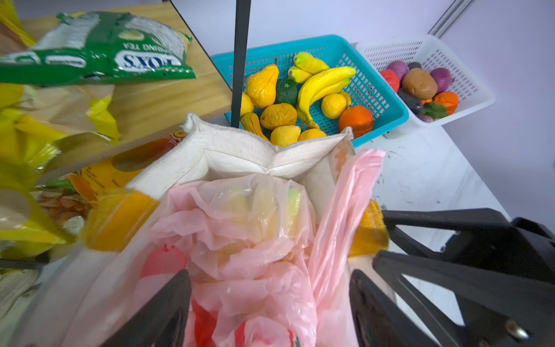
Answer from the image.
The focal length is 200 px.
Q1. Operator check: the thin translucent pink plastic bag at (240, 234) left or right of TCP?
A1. Left

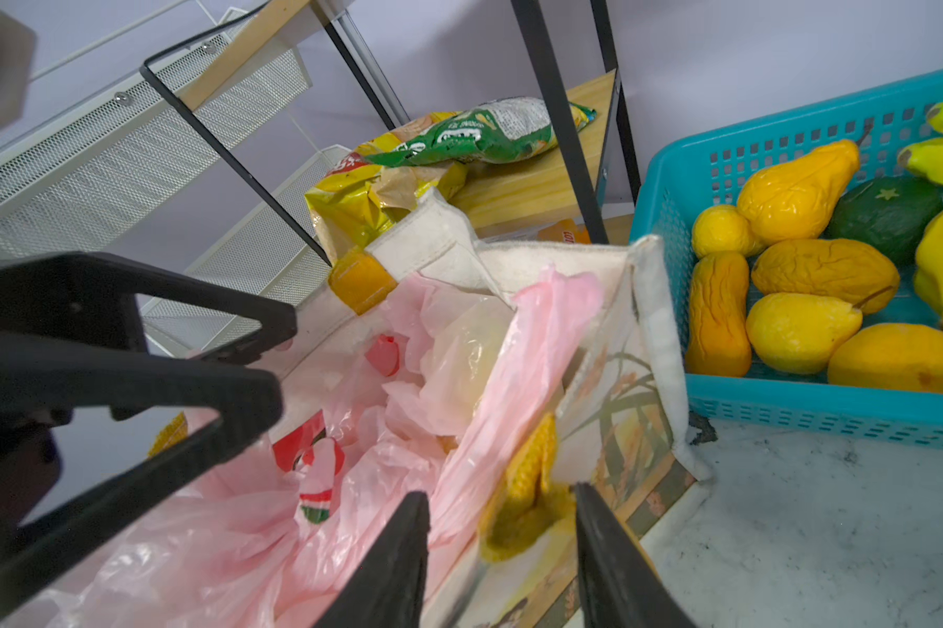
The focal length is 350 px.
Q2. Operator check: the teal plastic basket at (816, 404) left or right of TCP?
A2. Right

